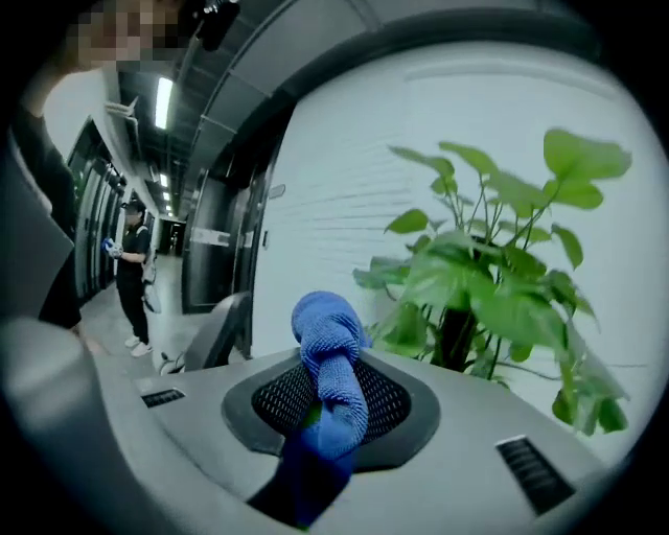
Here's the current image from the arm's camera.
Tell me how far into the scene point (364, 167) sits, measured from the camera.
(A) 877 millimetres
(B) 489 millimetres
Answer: (A) 877 millimetres
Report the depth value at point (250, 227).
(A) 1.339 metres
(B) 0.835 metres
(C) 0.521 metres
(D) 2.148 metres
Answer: (D) 2.148 metres
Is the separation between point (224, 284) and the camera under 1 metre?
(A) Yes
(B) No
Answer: (B) No
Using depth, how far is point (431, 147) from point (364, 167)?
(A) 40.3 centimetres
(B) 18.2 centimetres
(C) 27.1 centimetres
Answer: (A) 40.3 centimetres
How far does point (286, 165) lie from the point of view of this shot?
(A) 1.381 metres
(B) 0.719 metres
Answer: (A) 1.381 metres
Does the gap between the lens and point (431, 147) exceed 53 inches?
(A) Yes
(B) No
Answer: (B) No
